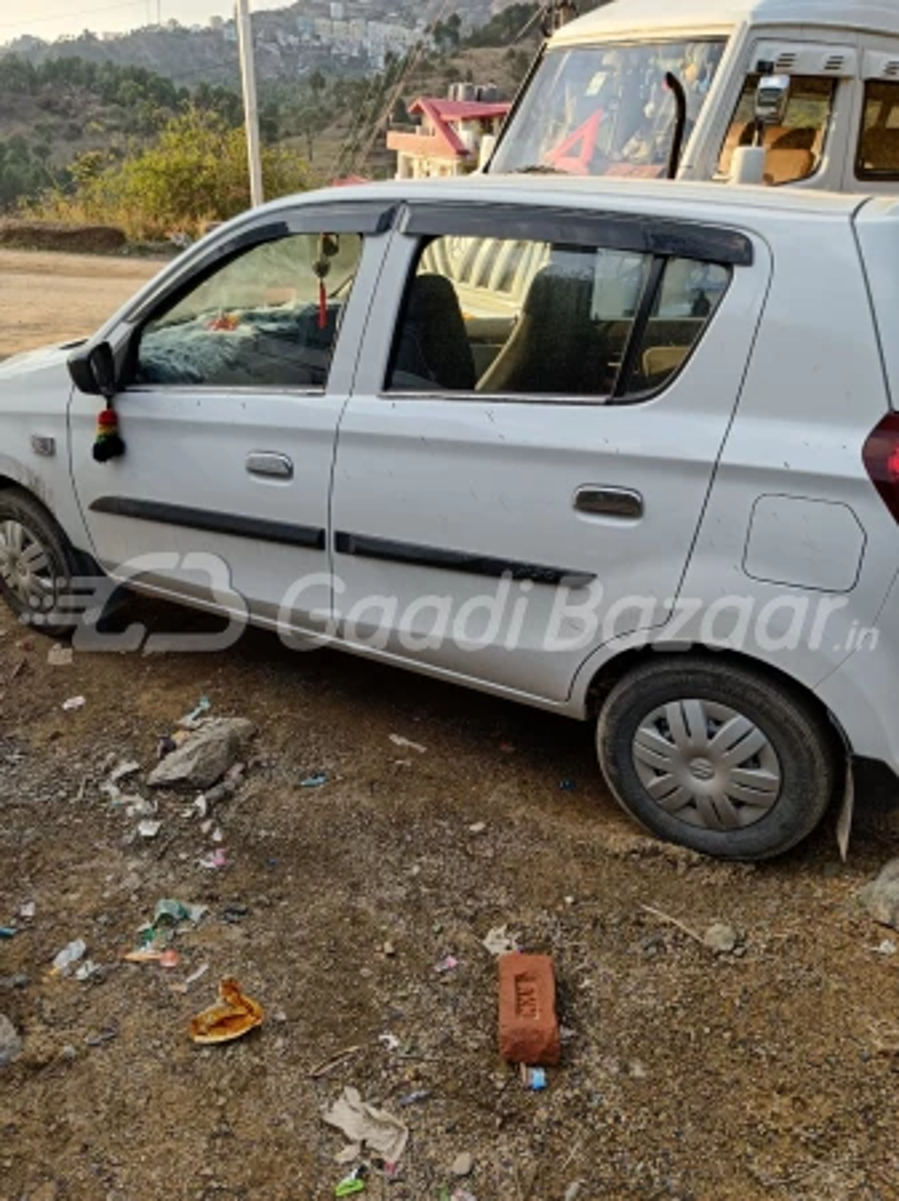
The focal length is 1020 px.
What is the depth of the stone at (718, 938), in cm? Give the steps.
Endpoints: (702, 938), (738, 938)
Real size ≈ 9.2 cm
Size in the image = 738 − 702 = 36 px
Depth = focal length × real size ÷ size in the image = 1020 × 9.2 ÷ 36 = 260.7 cm
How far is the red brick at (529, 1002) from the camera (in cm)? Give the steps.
Endpoints: (529, 953), (529, 1065)
Real size ≈ 25.4 cm
Size in the image = 1065 − 953 = 112 px
Depth = focal length × real size ÷ size in the image = 1020 × 25.4 ÷ 112 = 231.3 cm
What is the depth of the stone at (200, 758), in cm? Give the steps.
Endpoints: (168, 788), (243, 717)
Real size ≈ 33.2 cm
Size in the image = √((243 − 168)² + (788 − 717)²) = 103 px
Depth = focal length × real size ÷ size in the image = 1020 × 33.2 ÷ 103 = 328.8 cm
